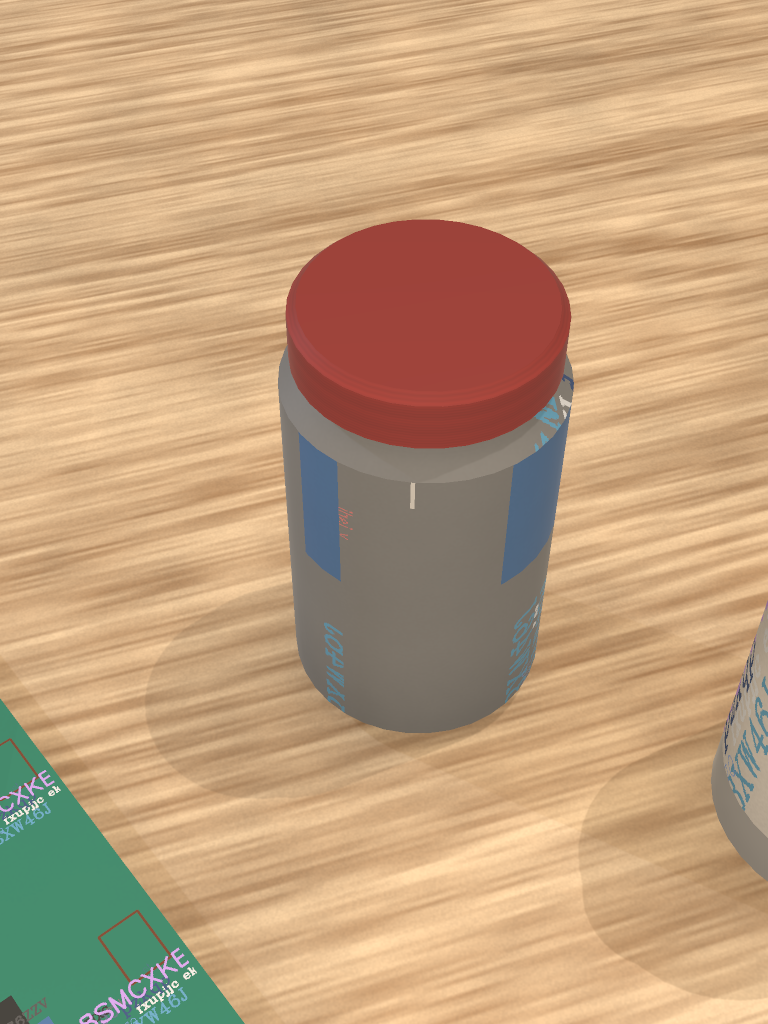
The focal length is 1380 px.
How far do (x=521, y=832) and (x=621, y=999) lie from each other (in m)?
0.04

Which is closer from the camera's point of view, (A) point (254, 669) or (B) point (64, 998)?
(B) point (64, 998)

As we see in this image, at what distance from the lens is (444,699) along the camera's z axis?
322 mm

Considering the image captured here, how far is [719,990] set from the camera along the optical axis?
11.65 inches

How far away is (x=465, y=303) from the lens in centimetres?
27.1

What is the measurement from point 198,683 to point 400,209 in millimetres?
206

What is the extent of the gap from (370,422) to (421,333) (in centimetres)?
2.0

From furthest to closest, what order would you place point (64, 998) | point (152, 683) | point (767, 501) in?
point (767, 501) > point (152, 683) > point (64, 998)

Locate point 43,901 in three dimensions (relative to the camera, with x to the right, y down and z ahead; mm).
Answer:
(-71, 82, 290)

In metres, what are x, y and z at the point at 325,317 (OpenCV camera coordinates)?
(-0.011, -0.038, 0.268)

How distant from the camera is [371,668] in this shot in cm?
31.5

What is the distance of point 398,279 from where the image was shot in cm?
27.5

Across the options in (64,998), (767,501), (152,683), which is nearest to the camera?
(64,998)

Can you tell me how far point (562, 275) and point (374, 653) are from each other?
193 mm

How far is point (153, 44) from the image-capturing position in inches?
21.77

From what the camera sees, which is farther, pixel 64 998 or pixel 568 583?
pixel 568 583

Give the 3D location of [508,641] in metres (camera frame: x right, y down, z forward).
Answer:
(0.029, 0.030, 0.317)

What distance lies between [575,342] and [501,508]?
0.558ft

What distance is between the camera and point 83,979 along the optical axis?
10.99 inches

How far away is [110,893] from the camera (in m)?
0.29

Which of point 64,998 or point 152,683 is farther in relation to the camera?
point 152,683

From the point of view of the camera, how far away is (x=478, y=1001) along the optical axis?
29.4 centimetres

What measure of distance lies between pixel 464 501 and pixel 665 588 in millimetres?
117
